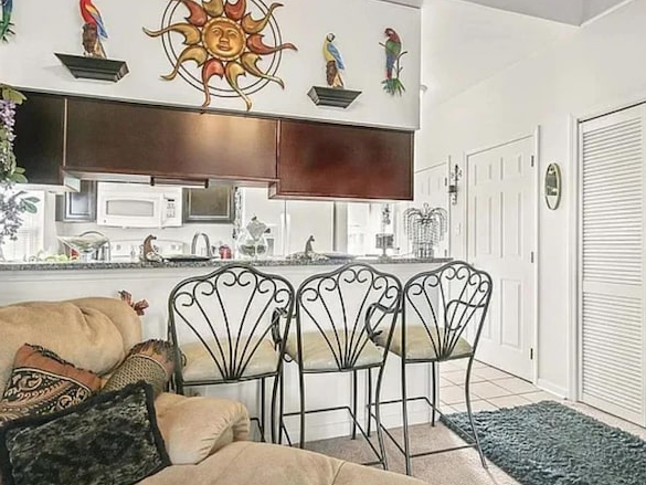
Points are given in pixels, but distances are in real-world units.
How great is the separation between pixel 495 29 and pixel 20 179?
323 cm

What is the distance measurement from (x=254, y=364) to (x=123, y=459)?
767 mm

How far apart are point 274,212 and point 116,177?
144 centimetres

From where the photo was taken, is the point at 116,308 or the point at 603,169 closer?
the point at 116,308

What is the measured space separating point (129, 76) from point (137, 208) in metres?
1.26

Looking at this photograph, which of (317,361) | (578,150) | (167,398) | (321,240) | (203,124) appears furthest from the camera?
(321,240)

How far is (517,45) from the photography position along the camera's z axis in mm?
3703

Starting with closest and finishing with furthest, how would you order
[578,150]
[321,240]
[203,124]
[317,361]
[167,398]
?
1. [167,398]
2. [317,361]
3. [203,124]
4. [578,150]
5. [321,240]

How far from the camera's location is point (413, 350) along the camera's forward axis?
94.8 inches

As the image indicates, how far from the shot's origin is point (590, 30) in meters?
3.30

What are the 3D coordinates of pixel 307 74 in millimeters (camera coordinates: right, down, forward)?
(-97, -1055, 2924)

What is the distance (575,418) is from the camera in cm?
304

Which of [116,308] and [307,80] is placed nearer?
[116,308]

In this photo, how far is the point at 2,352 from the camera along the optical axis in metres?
1.64

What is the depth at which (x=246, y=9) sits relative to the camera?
2.79 metres

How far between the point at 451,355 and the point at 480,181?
2.57 metres

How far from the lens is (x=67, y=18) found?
250 cm

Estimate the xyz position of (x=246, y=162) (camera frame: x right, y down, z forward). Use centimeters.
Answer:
(-46, -48, 284)

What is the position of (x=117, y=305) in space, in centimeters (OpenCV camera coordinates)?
(-92, 28, 211)

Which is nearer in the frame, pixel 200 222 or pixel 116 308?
pixel 116 308

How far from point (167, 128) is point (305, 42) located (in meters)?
1.01

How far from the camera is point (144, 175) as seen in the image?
105 inches

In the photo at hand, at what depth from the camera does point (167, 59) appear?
105 inches
